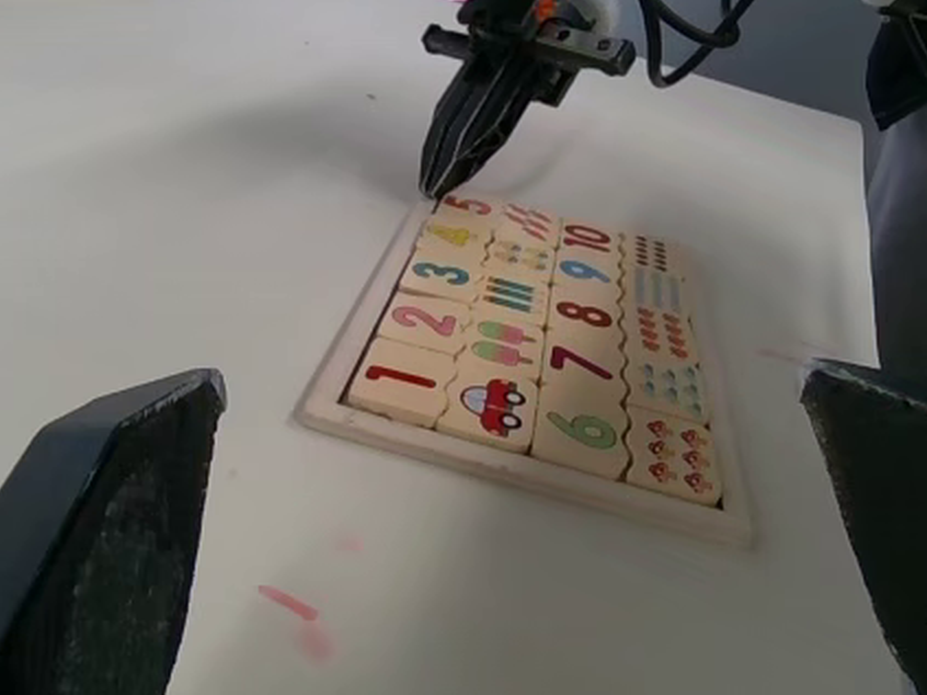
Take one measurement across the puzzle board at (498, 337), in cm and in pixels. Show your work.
Actual size ≈ 12.8 cm
Opposite edges: (360, 300), (724, 399)
Size in pixels = √((724 − 360)² + (399 − 300)²) = 377 px
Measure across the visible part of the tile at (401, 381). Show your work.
Actual size ≈ 2.6 cm
Opposite edges: (358, 369), (445, 394)
Size in pixels = √((445 − 358)² + (394 − 369)²) = 91 px
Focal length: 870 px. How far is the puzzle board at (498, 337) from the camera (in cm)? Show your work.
Distance from the camera = focal length × actual size / size in pixels = 870 × 12.8 / 377 = 29.5 cm
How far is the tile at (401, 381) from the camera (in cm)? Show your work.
Distance from the camera = focal length × actual size / size in pixels = 870 × 2.6 / 91 = 24.9 cm
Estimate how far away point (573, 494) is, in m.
0.232
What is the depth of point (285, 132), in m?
0.422
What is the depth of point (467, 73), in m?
0.391
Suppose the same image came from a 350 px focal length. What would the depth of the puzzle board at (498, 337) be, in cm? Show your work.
Distance from the camera = focal length × actual size / size in pixels = 350 × 12.8 / 377 = 11.9 cm
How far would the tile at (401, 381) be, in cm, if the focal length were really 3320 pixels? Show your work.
Distance from the camera = focal length × actual size / size in pixels = 3320 × 2.6 / 91 = 94.9 cm
